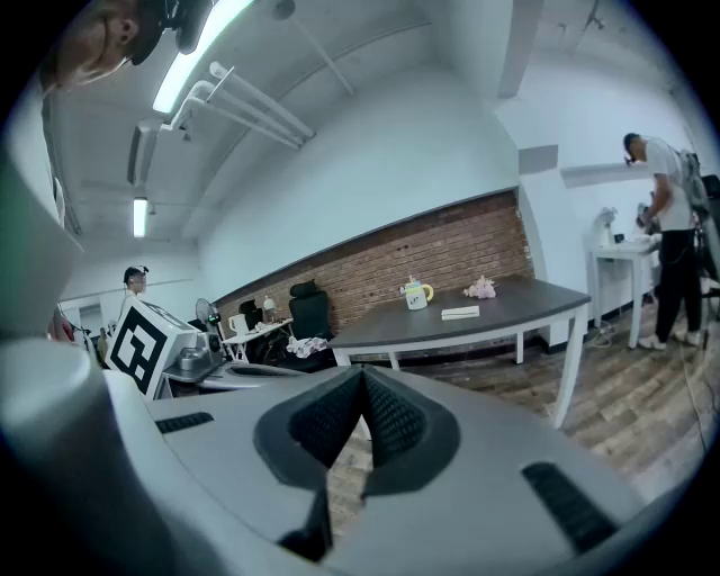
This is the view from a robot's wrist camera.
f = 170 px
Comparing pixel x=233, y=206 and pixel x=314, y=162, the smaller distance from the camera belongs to pixel x=314, y=162.
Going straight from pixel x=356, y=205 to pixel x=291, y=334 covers 1.76 meters.
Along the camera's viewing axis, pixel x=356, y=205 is 1.49 meters out.
